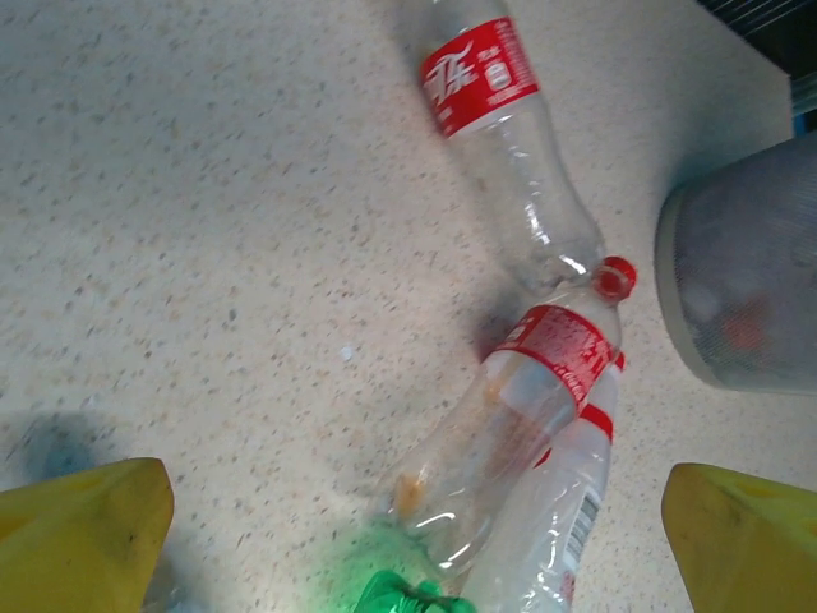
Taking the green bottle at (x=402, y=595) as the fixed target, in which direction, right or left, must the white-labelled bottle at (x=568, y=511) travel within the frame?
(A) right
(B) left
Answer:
(B) left
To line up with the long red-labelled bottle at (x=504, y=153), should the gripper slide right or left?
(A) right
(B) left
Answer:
(A) right
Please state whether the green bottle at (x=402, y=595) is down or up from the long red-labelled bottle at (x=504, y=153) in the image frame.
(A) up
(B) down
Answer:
(B) down
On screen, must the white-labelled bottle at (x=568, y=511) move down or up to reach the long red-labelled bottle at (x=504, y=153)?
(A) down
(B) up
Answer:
(B) up
